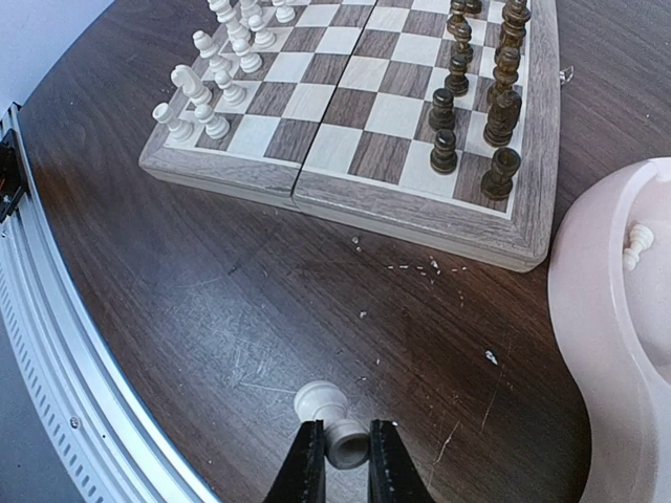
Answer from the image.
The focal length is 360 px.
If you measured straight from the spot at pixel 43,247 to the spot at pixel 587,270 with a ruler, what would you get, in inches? 17.8 inches
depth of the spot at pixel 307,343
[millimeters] 201 millimeters
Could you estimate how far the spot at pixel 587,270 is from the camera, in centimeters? 14.4 centimeters
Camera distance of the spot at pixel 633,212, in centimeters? 15.9 centimeters
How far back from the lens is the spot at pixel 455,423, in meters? 0.171 meters
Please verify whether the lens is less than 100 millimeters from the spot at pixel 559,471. no
